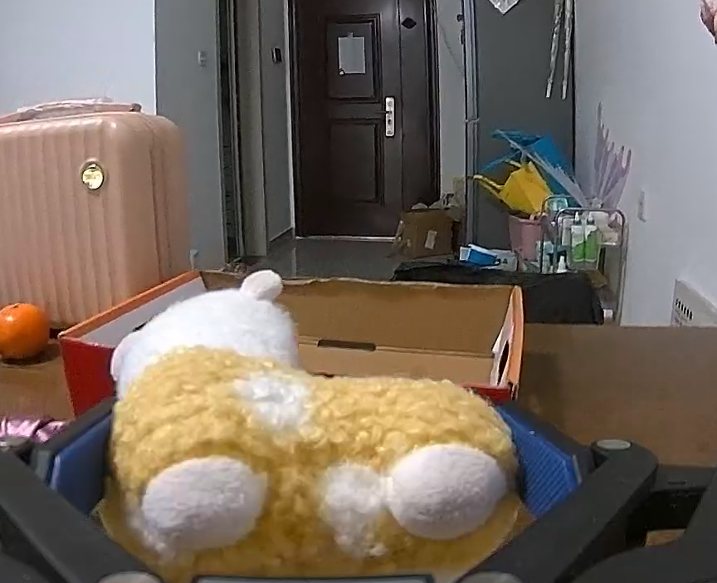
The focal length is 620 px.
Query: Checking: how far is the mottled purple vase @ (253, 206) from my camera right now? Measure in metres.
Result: Mottled purple vase not found
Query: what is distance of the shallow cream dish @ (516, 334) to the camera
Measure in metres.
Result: No shallow cream dish visible
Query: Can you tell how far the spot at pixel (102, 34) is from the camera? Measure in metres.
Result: 2.6
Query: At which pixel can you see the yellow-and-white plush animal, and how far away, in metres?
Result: (304, 453), 0.1 meters
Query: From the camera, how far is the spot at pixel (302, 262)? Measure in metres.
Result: 4.2
